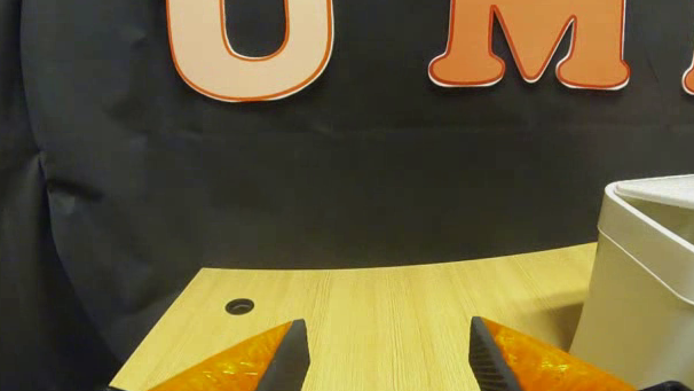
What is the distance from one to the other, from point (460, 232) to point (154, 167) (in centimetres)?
59.6

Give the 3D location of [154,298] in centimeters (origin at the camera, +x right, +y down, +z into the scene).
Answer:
(-42.9, 26.3, 70.5)

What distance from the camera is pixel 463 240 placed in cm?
66.4

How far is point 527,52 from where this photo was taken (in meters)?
0.506

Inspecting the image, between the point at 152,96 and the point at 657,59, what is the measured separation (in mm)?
958

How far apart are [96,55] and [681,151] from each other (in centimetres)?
118.1

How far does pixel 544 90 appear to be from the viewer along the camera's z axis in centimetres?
53.8

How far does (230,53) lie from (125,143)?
28.6 cm

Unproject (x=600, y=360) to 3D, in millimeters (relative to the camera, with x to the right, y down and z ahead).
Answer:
(270, 217, 296)

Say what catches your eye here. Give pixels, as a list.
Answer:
- white plastic bin [688,287]

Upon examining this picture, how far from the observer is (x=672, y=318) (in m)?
0.189

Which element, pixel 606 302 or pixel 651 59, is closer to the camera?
pixel 606 302

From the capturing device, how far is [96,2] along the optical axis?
465 mm

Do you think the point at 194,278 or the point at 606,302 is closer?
the point at 606,302

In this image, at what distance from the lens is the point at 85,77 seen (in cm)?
50.2

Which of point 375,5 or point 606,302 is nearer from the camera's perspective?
point 606,302

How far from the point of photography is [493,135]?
0.582m

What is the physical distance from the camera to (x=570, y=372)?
86mm
